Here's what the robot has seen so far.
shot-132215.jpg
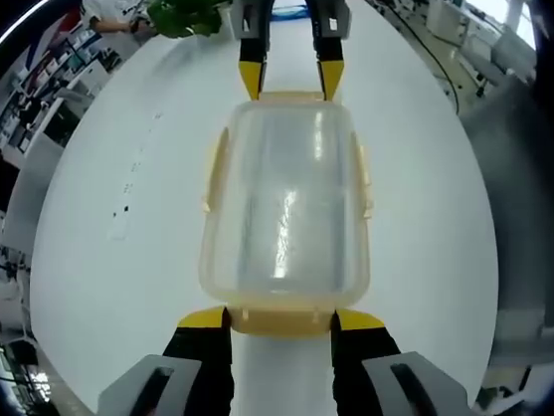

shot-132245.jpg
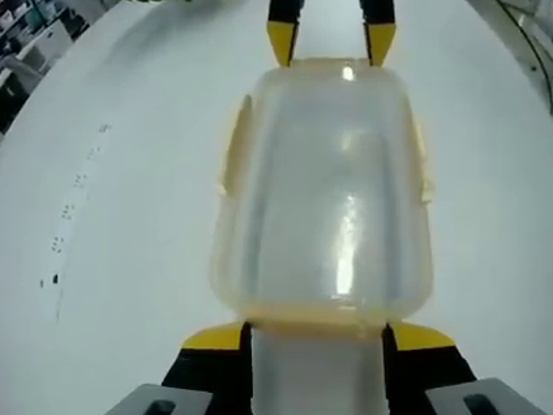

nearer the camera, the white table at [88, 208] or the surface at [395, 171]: surface at [395, 171]
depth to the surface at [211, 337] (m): 0.095
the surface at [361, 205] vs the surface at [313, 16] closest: surface at [361, 205]
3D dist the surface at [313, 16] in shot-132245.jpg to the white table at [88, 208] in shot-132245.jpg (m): 0.415
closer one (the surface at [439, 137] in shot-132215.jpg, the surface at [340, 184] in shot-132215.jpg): surface at [340, 184] in shot-132215.jpg
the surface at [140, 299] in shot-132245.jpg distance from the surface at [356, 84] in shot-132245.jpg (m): 0.282
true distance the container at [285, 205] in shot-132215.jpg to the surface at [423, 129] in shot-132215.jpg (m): 0.263
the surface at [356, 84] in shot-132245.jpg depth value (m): 0.247
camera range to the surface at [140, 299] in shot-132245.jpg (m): 0.204
